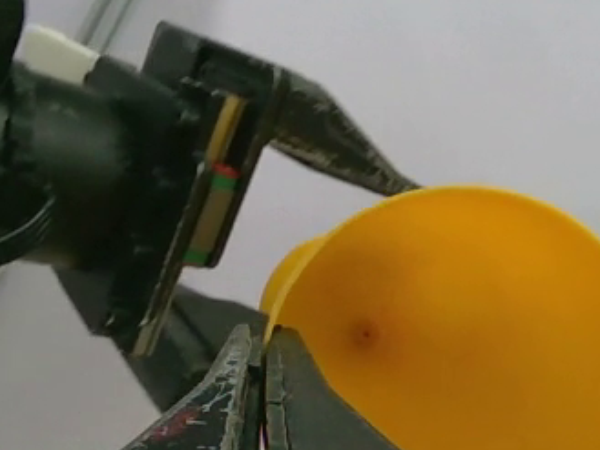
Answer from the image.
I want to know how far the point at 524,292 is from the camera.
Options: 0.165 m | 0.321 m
0.165 m
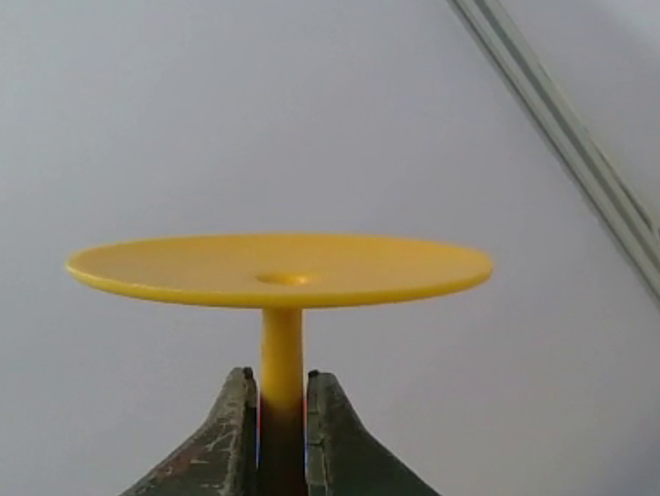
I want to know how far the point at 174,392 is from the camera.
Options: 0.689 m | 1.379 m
0.689 m
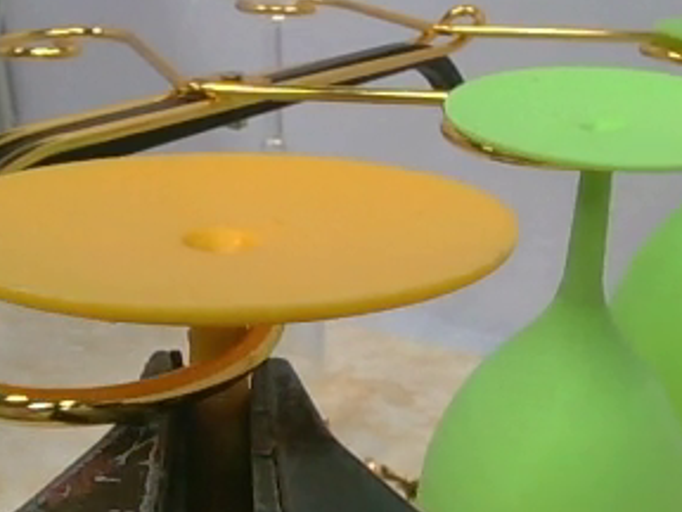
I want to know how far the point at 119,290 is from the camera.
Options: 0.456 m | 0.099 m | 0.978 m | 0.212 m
0.099 m
